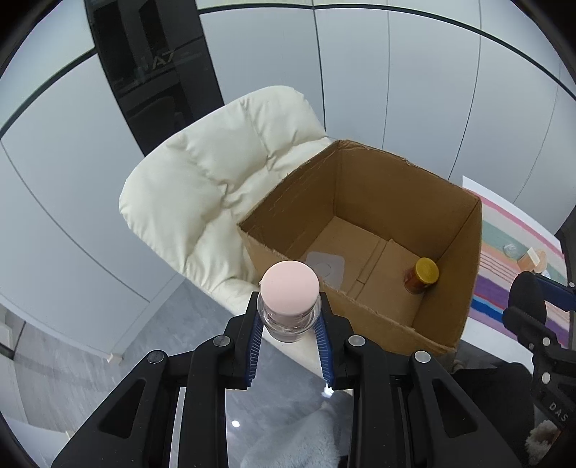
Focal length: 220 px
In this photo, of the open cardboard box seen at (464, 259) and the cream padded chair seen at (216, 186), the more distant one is the cream padded chair.
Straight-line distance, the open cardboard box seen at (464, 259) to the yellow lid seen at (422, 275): 112 mm.
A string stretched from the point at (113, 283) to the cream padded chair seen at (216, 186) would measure 652 mm.
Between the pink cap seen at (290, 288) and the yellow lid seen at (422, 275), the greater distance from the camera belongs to the yellow lid.
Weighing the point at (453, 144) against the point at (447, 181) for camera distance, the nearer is the point at (447, 181).
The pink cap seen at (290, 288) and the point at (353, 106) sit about 1412 mm from each other.
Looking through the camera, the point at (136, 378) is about 49 mm away.
